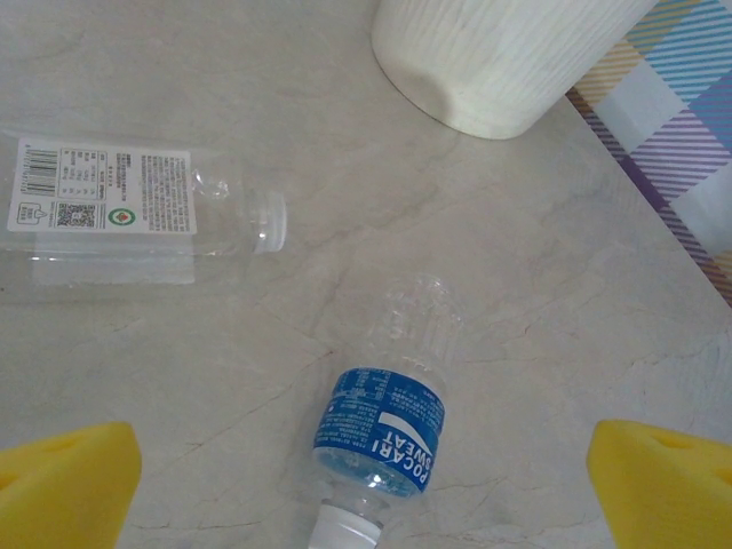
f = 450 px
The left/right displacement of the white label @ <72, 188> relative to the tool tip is 15 cm left.
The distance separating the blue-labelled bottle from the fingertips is 13 cm.
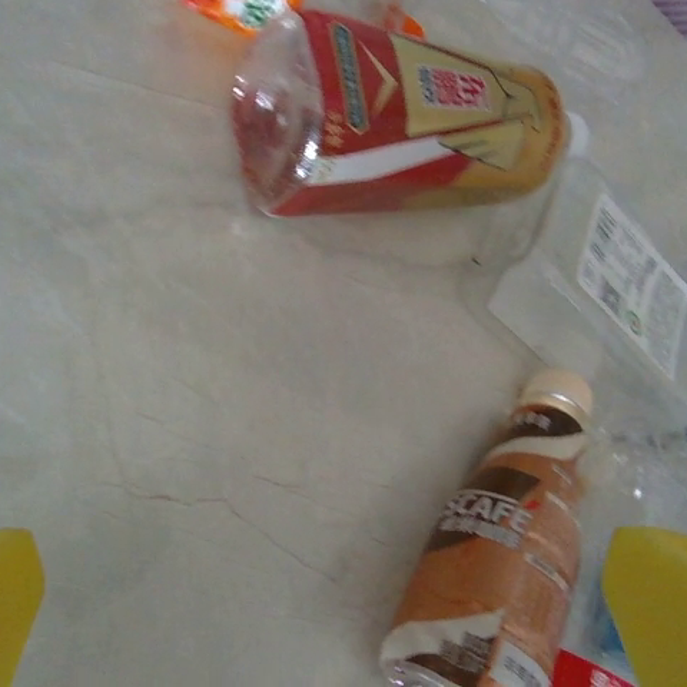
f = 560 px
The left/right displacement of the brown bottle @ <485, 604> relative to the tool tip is 6 cm right.
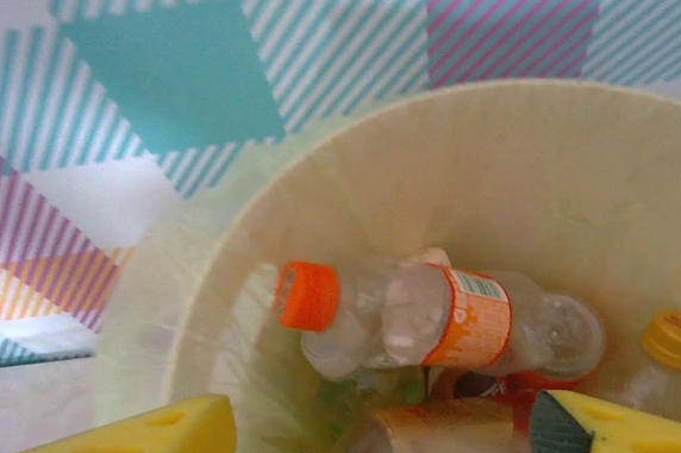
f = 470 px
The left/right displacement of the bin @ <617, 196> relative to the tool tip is 12 cm right.
